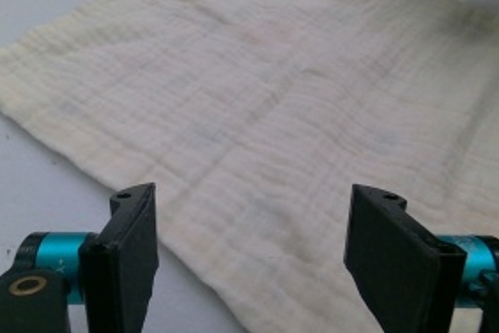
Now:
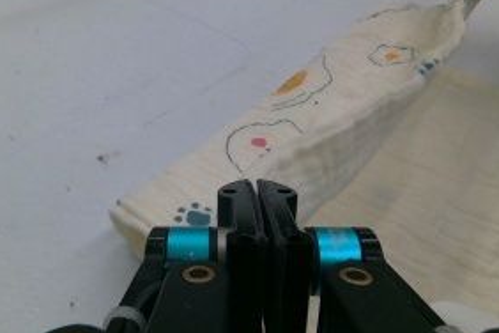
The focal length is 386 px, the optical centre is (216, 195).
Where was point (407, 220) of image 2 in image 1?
[411, 163]
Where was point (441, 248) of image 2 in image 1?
[448, 191]
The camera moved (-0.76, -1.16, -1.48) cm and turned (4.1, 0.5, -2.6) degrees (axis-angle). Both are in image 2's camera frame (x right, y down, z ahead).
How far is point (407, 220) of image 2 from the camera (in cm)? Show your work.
Match in image 1: (411, 163)
Lens distortion: small
With the camera's turn undone = (411, 163) rotated by (-4.1, -0.5, 2.6) degrees = (407, 199)
Parallax in y = 199 - 220 = -21 px
Pixels from centre = 199 - 195 = 4 px
Depth = (focal length × move down - pixels from centre × move ahead) / parallax = (386 × (-1.16) - 4 × (-1.48)) / (-21) = (-447.76 - (-5.92)) / (-21) = -441.84 / (-21) = 21.0 cm
